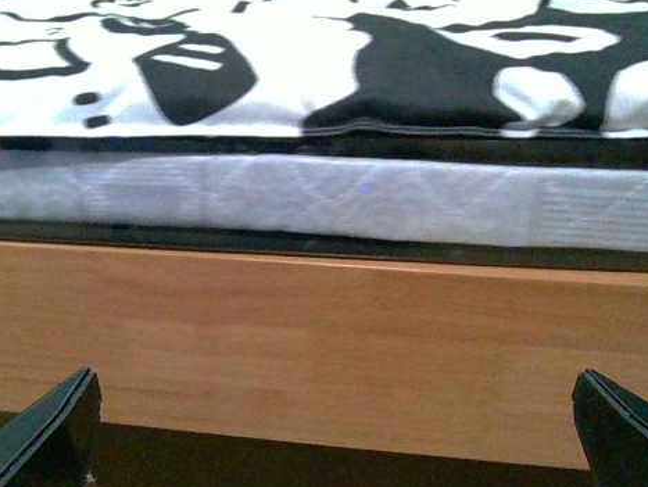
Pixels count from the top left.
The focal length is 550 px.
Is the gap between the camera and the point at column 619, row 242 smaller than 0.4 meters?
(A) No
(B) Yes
B
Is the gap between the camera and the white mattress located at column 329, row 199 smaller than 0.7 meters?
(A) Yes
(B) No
A
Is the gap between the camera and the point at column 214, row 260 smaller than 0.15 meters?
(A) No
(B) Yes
A
